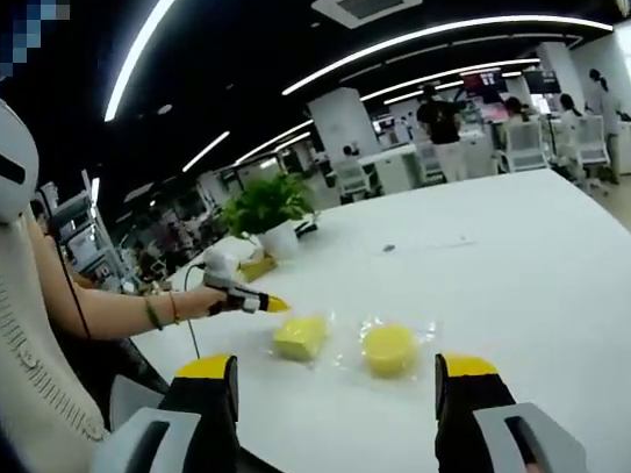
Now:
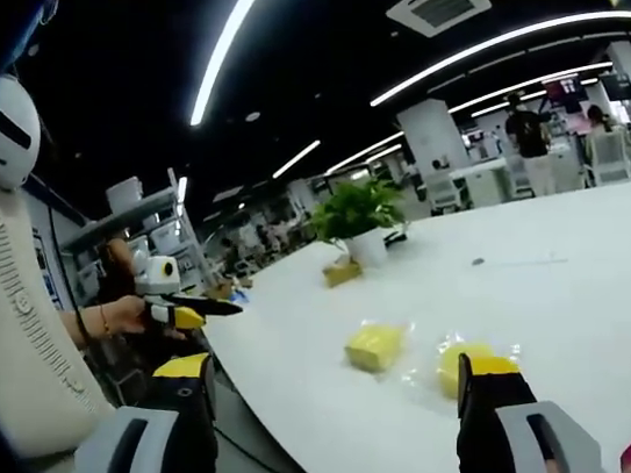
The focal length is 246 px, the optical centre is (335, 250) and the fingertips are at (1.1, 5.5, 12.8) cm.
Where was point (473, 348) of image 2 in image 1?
[394, 330]
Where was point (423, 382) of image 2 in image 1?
[352, 366]
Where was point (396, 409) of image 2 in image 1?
[331, 393]
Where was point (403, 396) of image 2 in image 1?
[336, 381]
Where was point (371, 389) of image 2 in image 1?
[304, 377]
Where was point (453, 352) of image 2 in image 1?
[375, 335]
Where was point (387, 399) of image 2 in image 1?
[321, 384]
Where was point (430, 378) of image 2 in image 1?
[357, 361]
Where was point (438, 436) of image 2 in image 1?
[376, 412]
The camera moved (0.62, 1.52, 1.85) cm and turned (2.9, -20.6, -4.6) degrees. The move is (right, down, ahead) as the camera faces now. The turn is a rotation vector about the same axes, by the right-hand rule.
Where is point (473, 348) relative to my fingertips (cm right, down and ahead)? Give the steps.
In image 1: (394, 330)
Lens distortion: too large to triangulate
Depth by eye ~ 27.4 cm
Right of the camera ~ 18.6 cm
Down from the camera ~ 13.2 cm
From the fingertips = (right, down, depth) - fingertips = (18.6, 13.2, 27.4) - (1.1, 5.5, 12.8) = (17.5, 7.7, 14.6) cm
Is that point where the fingertips would close? no
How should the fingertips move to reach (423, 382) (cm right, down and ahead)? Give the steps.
In image 1: (352, 366)
Lens distortion: too large to triangulate
Depth by eye ~ 30.3 cm
Right of the camera ~ 12.8 cm
Down from the camera ~ 19.3 cm
From the fingertips = (right, down, depth) - fingertips = (12.8, 19.3, 30.3) - (1.1, 5.5, 12.8) = (11.7, 13.8, 17.5) cm
Is that point where the fingertips would close? no
